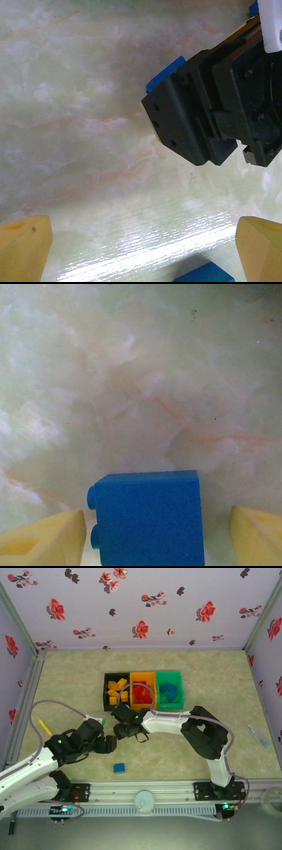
Operator: What's the depth of the point at (8, 486) in this frame?
(A) 0.11 meters (B) 0.20 meters
Robot: (A)
Operator: how much further is the point at (72, 350) than the blue lego at (147, 517) from the cam
(A) 0.02 meters (B) 0.04 meters
Robot: (A)
Operator: Which is farther from the spot the photo was taken from, the point at (117, 461) or the point at (242, 531)?
(A) the point at (117, 461) (B) the point at (242, 531)
Robot: (A)
Operator: Estimate the true distance between the blue lego at (147, 517) and the point at (8, 486).
(A) 0.04 meters (B) 0.02 meters (C) 0.07 meters
Robot: (C)
